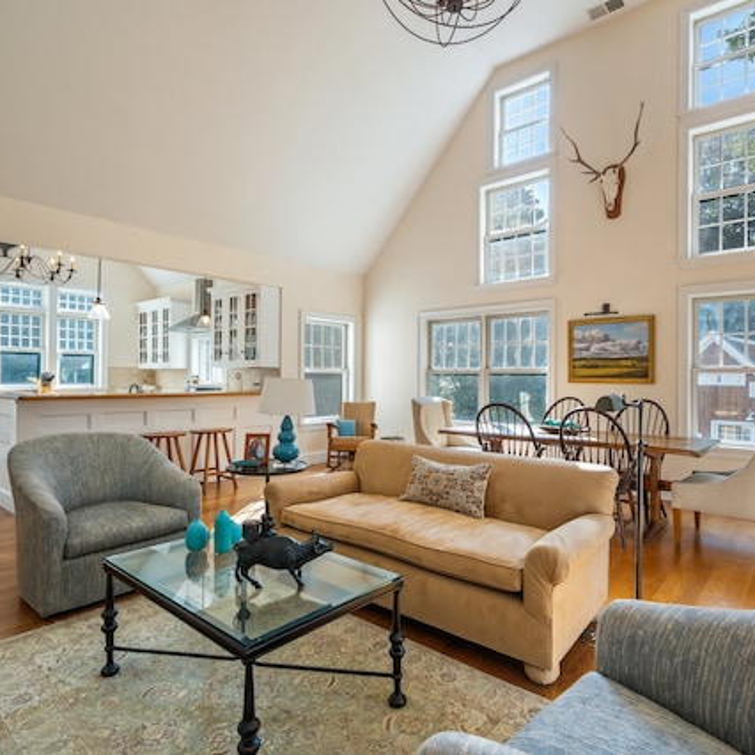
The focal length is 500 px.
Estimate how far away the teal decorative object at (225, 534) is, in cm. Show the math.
Edge pixels: (223, 510), (223, 554)
Physical size: about 20.6 cm
Size in pixels = 554 - 510 = 44 px
Depth = focal length * physical size / size in pixels = 500 * 20.6 / 44 = 234.1 cm
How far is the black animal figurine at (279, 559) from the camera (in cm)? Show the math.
Edge pixels: (235, 549), (332, 549)
Physical size: about 38.4 cm
Size in pixels = 332 - 235 = 97 px
Depth = focal length * physical size / size in pixels = 500 * 38.4 / 97 = 197.9 cm
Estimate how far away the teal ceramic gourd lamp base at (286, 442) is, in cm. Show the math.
Edge pixels: (291, 417), (277, 461)
Physical size: about 30.6 cm
Size in pixels = sqrt((291 - 277)^2 + (461 - 417)^2) = 46 px
Depth = focal length * physical size / size in pixels = 500 * 30.6 / 46 = 332.6 cm
